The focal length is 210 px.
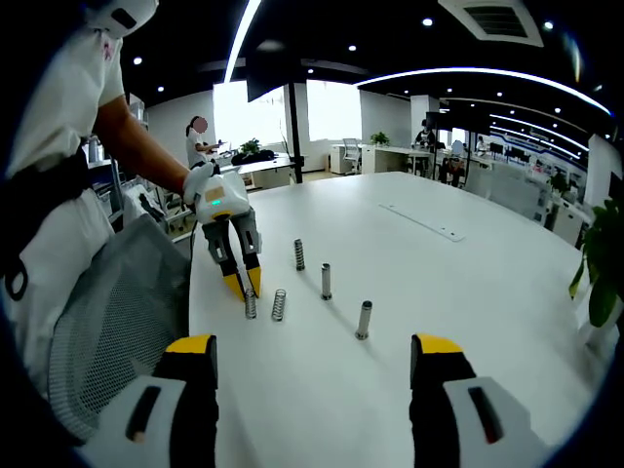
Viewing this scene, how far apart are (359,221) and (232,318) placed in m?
0.396

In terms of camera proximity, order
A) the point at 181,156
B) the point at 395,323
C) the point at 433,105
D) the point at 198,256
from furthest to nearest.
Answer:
1. the point at 433,105
2. the point at 181,156
3. the point at 198,256
4. the point at 395,323

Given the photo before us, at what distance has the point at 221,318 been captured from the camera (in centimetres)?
26.6

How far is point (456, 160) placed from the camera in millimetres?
3408

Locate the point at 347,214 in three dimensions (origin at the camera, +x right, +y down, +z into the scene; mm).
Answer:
(92, -78, 585)

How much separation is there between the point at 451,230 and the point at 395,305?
1.121 ft

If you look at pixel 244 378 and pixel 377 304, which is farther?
pixel 377 304

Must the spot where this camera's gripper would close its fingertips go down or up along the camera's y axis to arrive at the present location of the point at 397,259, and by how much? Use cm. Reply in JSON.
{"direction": "up", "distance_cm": 2.7}

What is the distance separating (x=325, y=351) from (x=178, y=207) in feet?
10.443

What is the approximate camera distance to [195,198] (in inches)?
9.10

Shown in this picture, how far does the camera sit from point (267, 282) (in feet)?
1.114

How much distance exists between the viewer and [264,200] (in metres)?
0.764

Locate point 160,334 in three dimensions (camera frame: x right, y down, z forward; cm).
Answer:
(-22.3, 13.4, 21.0)

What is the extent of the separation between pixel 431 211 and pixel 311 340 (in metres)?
0.574

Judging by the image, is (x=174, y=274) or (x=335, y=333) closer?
(x=335, y=333)

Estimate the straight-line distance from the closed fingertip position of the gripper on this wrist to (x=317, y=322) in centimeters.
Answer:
14.3

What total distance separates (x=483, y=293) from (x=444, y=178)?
14.913 feet

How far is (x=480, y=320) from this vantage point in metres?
0.217

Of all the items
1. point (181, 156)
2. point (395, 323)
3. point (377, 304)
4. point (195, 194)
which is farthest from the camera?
point (181, 156)

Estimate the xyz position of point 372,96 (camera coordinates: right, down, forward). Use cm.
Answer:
(168.6, -429.0, 475.2)

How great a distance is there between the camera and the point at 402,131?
5573 mm

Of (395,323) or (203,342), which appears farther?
(395,323)

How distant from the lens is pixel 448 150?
139.47 inches

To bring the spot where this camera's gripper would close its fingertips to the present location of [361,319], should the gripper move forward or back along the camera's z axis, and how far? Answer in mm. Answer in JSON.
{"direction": "forward", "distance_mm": 95}

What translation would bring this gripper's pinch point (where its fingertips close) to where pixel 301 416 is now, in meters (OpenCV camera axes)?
(-0.018, 0.110, 0.022)

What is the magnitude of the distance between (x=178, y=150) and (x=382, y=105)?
567.5 cm

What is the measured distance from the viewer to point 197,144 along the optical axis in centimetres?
222.9
